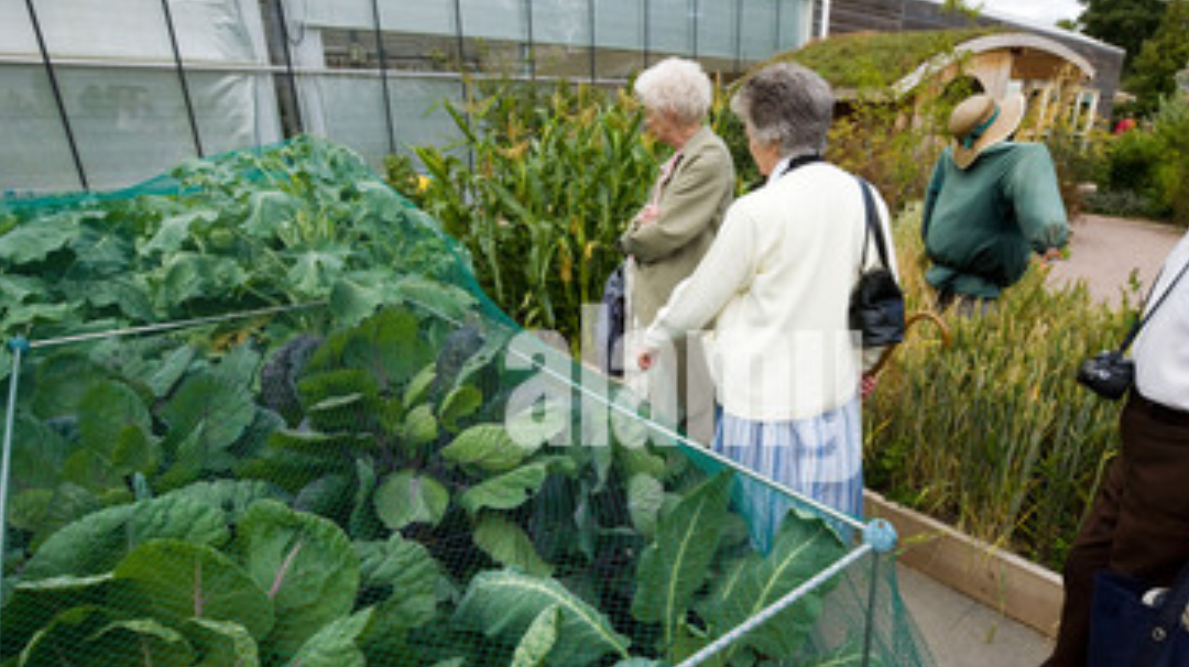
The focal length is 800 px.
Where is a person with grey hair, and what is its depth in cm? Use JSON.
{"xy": [784, 305], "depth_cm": 195.4}
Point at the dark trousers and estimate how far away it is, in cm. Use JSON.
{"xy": [1154, 533], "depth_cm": 175.1}
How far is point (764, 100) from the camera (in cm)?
193.8
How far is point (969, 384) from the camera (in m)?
2.73
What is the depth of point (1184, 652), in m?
1.61
